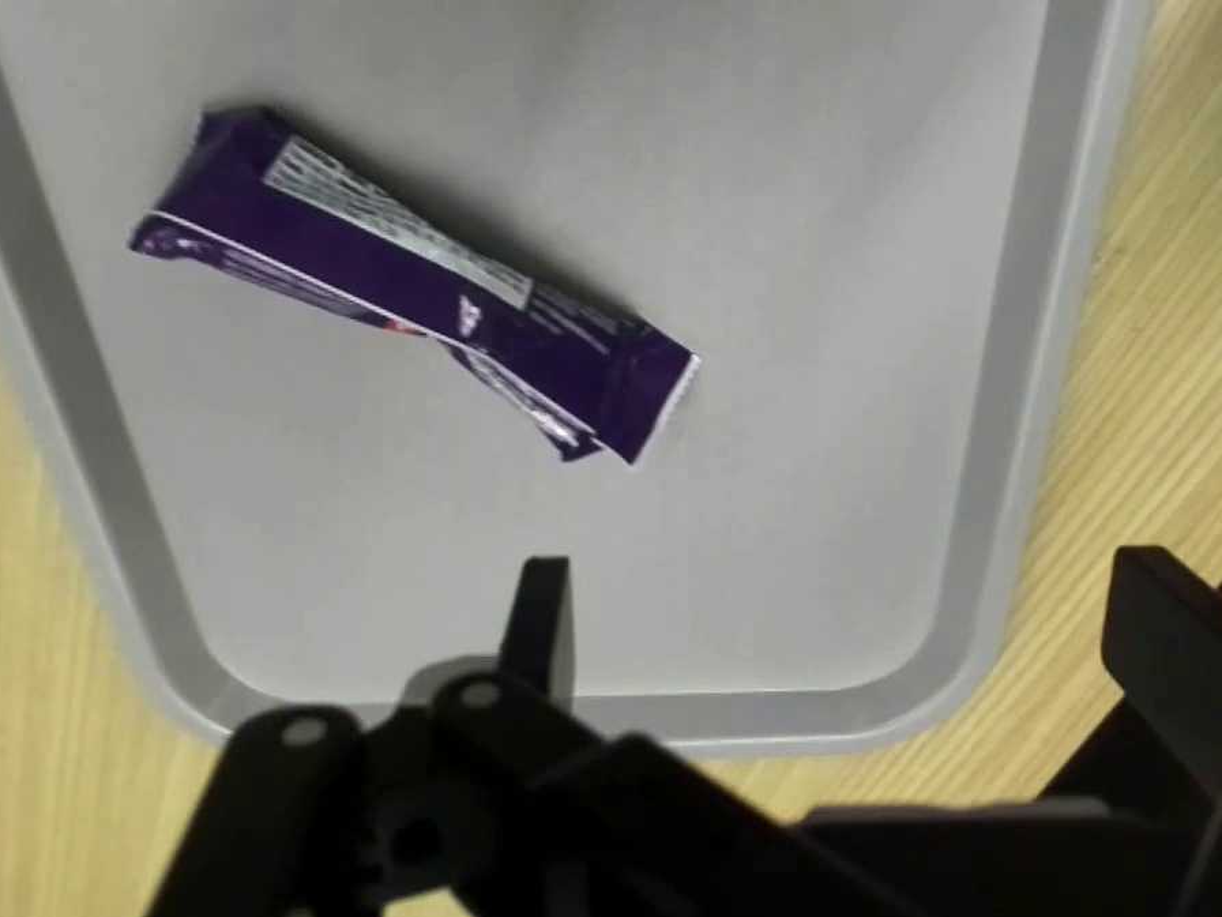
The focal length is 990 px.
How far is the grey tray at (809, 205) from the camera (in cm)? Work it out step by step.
Actual span ≈ 30.3 cm
Opposite edges: (12, 379), (1061, 379)
Span in the image = 1061 - 12 = 1049 px
Distance = focal length × actual span / span in the image = 990 × 30.3 / 1049 = 28.6 cm
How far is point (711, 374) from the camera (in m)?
0.31
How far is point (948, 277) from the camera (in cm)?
29.1
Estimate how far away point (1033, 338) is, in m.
0.29
